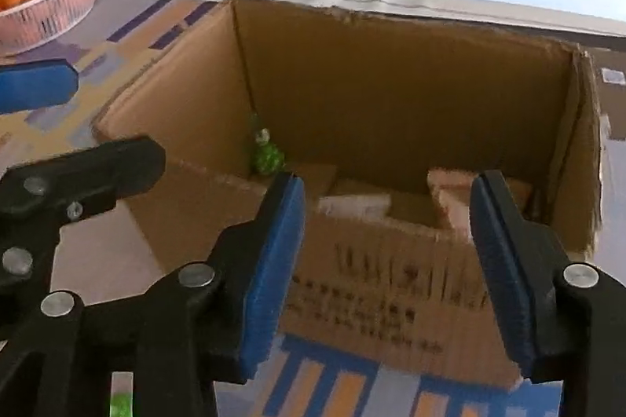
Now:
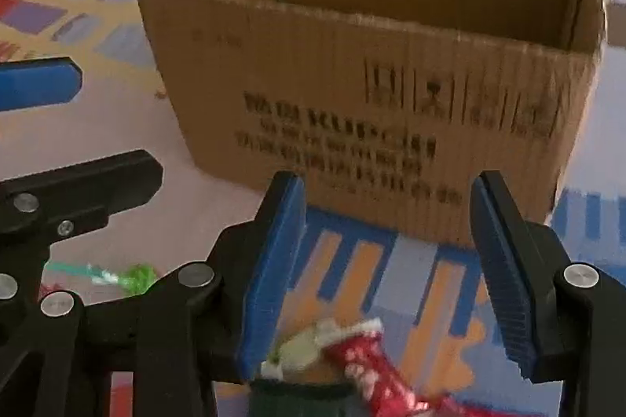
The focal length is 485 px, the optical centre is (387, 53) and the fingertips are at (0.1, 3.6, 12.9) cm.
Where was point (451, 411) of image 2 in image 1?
out of view
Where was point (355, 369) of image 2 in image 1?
out of view
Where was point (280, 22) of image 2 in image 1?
[240, 196]
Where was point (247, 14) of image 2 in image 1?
[205, 183]
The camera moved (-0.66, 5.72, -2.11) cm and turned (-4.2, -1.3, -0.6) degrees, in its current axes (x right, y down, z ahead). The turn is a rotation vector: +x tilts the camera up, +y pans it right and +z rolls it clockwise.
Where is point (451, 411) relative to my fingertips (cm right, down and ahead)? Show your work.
In image 1: out of view, so can't triangulate
Estimated depth ≈ 18.1 cm
Right of the camera ≈ 3.0 cm
Down from the camera ≈ 16.9 cm
From the fingertips = (right, down, depth) - fingertips = (3.0, 16.9, 18.1) - (0.1, 3.6, 12.9) = (2.9, 13.3, 5.2) cm
If I closed now, would that point be between the fingertips? no
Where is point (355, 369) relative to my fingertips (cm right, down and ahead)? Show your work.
In image 1: out of view, so can't triangulate
Estimated depth ≈ 19.3 cm
Right of the camera ≈ -1.5 cm
Down from the camera ≈ 14.9 cm
From the fingertips = (right, down, depth) - fingertips = (-1.5, 14.9, 19.3) - (0.1, 3.6, 12.9) = (-1.6, 11.3, 6.4) cm
If I closed now, would that point be between the fingertips? no
